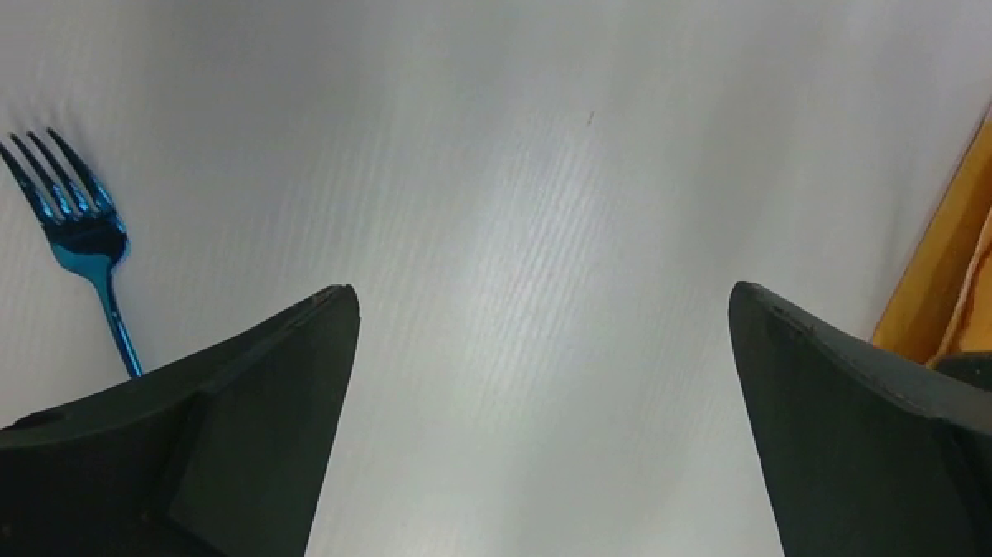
Give a pixel on a blue fork, and its distance along the optical axis in millimetres.
(81, 232), 227 millimetres
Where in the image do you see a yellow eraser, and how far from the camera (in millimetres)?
There isn't a yellow eraser in this view.
Where in the image can you see the cloth?
(991, 252)
